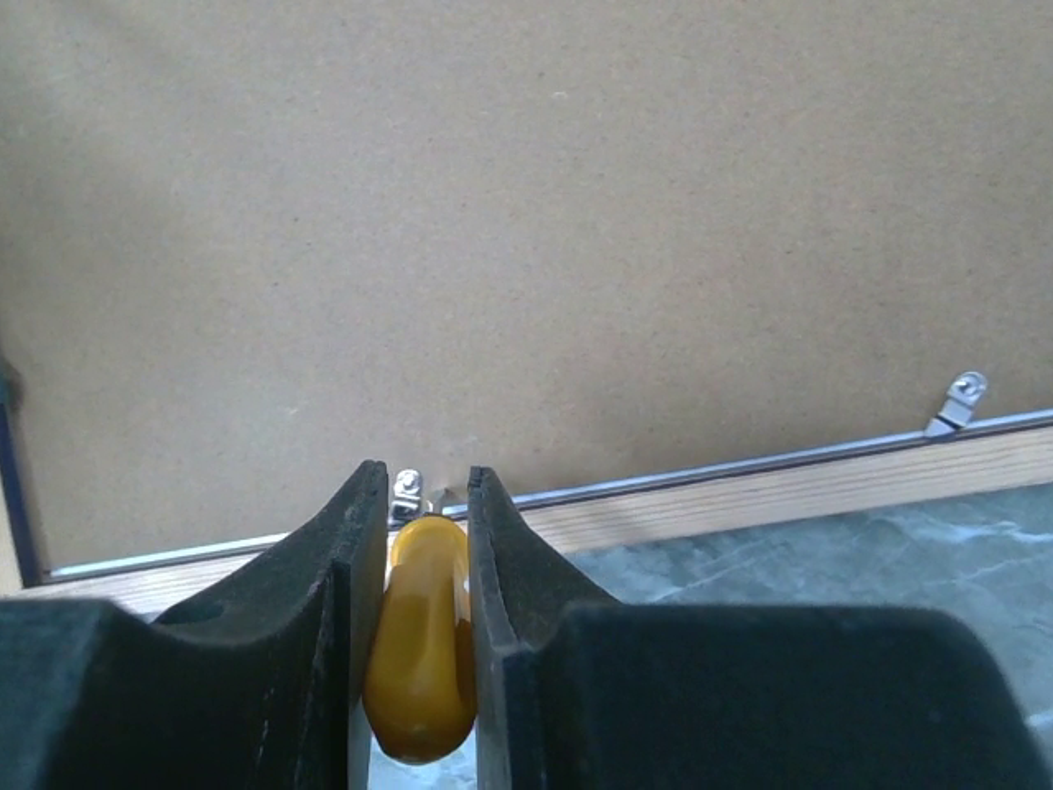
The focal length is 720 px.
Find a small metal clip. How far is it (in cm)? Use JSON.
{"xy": [950, 420], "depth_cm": 20.3}
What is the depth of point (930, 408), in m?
0.20
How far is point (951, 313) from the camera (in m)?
0.20
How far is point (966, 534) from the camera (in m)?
0.21
